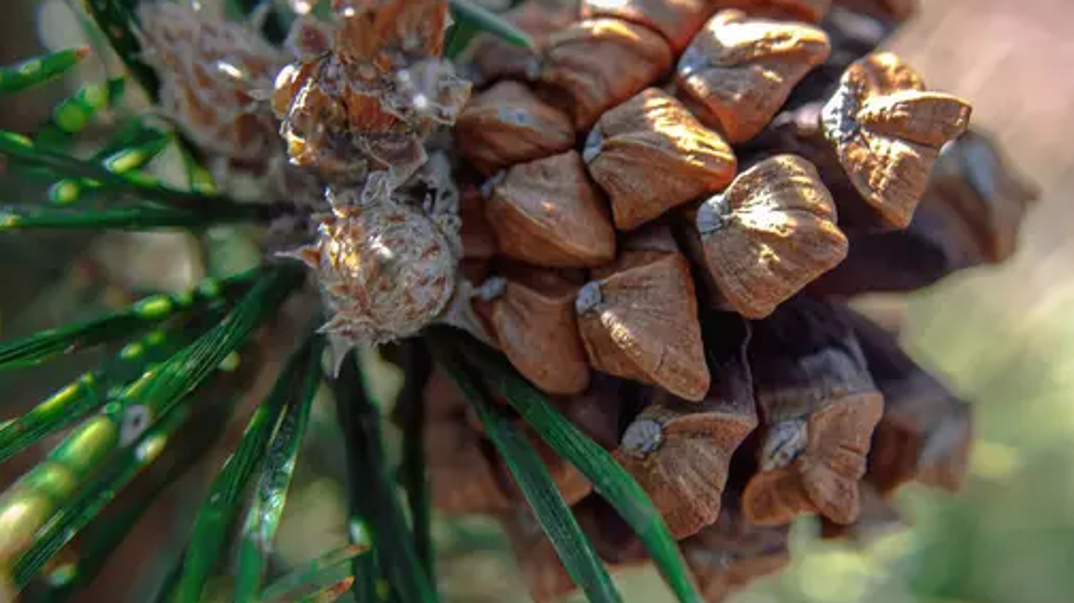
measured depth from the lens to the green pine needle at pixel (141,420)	8.8 cm
